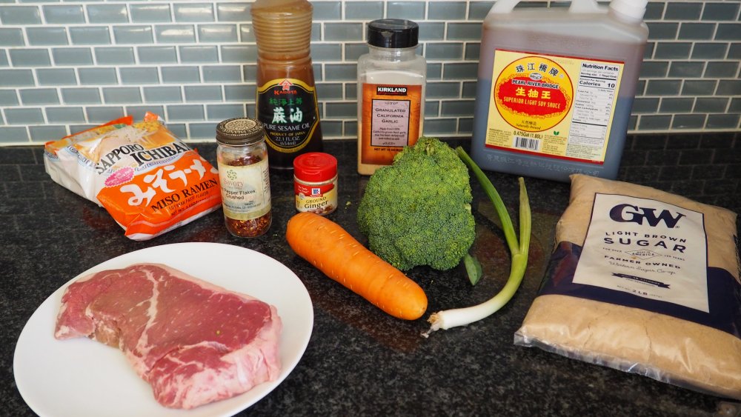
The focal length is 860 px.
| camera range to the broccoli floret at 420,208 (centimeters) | 75.9 |
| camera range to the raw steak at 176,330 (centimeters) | 66.1 |
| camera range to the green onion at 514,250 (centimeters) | 78.7 |
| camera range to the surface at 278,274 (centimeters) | 74.3 |
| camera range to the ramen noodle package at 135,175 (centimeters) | 83.7 |
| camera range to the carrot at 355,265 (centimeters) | 75.2 |
